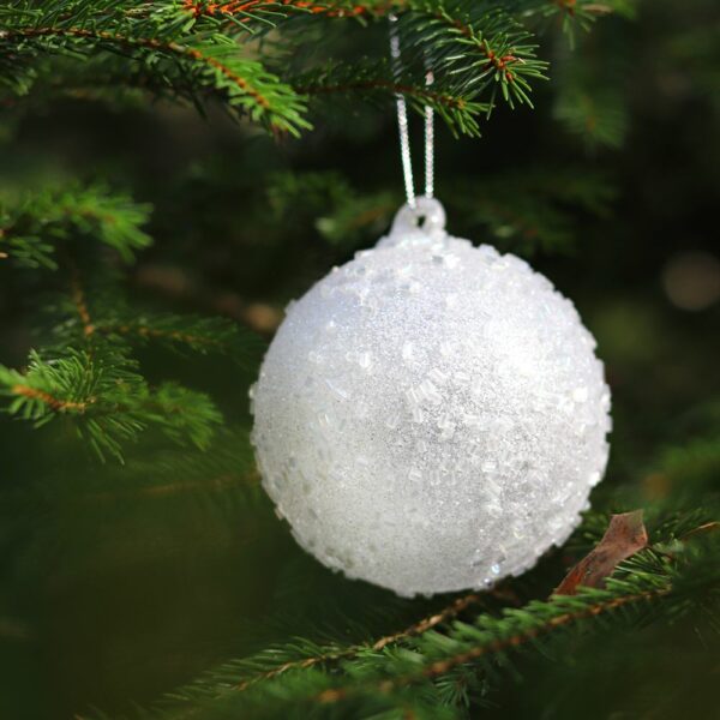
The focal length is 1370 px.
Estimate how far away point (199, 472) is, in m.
0.350
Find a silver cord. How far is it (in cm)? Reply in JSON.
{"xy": [405, 124], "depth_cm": 32.5}
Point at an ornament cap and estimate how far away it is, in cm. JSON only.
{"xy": [417, 223], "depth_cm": 32.8}
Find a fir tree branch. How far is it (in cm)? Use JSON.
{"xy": [455, 646], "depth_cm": 26.9}
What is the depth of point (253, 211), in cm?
39.6
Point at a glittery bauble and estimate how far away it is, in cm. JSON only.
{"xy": [432, 412], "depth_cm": 28.5}
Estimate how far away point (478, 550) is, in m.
0.300
